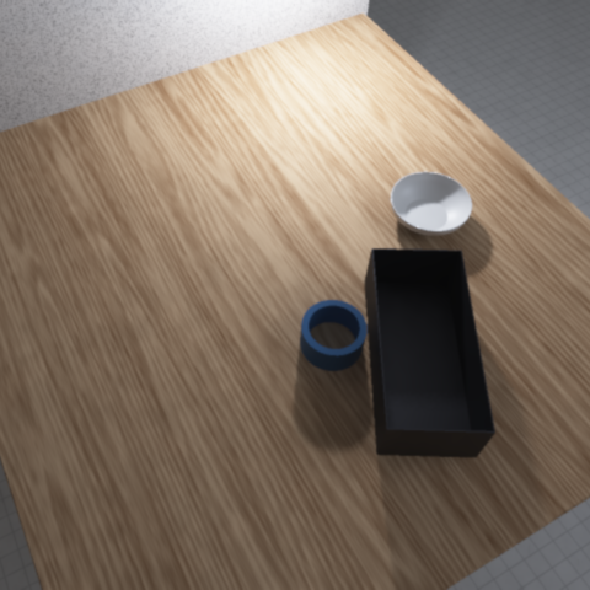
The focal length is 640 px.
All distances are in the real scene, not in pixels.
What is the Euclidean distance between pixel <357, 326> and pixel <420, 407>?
approx. 14.9 centimeters

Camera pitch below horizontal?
approx. 55 degrees

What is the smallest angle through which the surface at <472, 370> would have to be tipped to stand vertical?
approx. 0 degrees

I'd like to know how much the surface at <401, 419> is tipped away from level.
approx. 0 degrees

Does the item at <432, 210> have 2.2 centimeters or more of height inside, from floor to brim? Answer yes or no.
yes

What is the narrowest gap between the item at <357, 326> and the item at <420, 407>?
approx. 0.9 centimeters

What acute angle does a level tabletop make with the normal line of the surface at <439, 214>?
approx. 89 degrees

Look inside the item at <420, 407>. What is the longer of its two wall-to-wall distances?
approx. 29.1 centimeters

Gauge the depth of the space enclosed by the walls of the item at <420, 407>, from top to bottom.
approx. 8.8 centimeters

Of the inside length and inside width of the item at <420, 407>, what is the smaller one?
approx. 13.4 centimeters

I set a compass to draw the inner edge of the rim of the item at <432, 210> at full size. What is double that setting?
approx. 13.4 centimeters

